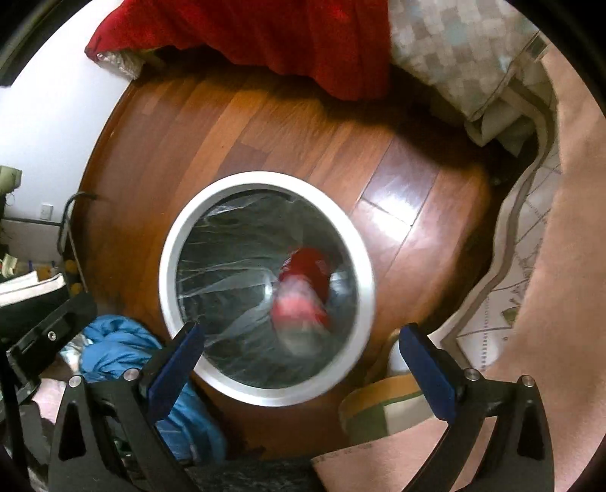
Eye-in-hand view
The depth of point (139,192) is 27.2 inches.
The camera sees point (289,444) at a depth of 19.3 inches.
Weighing point (288,382) against point (417,116) for camera distance, the nearer is point (288,382).
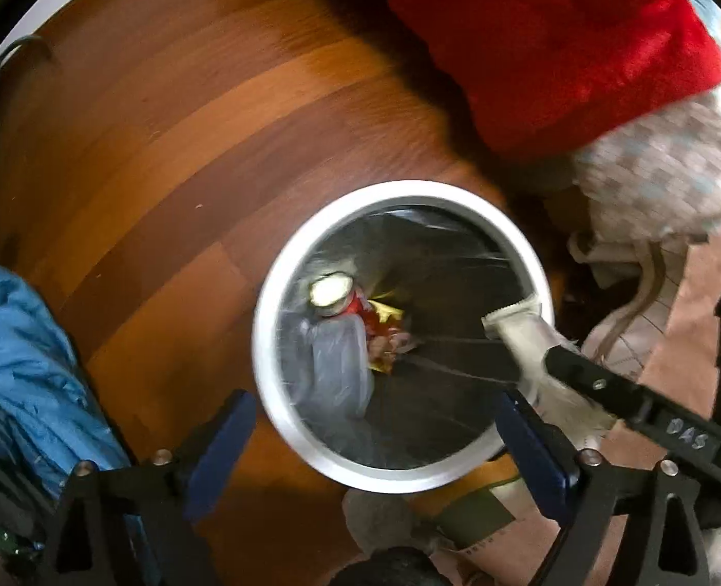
The depth of point (128,211) is 16.6 inches.
The camera sees point (296,148) at a depth of 19.2 inches.
Weighing point (621,305) against point (609,102) for camera distance, the nearer is point (609,102).
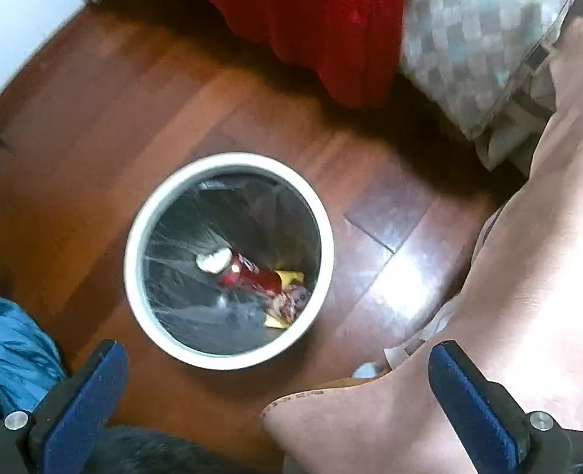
The depth of point (59,20) is 42.4 inches.
The camera sees point (112,279) at a depth of 28.5 inches.
Weighing point (279,295) against point (521,11) for camera distance, the nearer is point (521,11).
